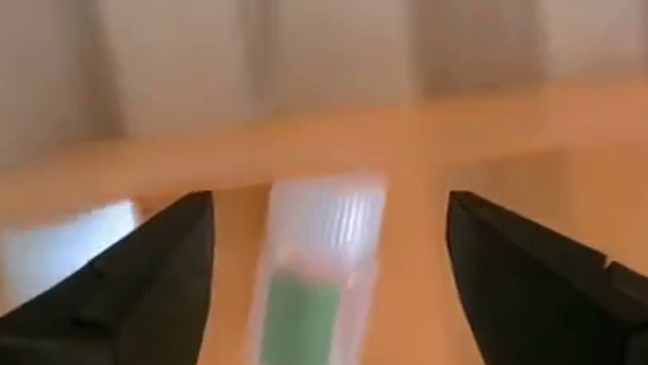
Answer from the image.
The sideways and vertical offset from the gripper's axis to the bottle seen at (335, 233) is 0.003 meters right and 0.031 meters down.
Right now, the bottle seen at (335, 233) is 0.052 meters from the gripper tips.
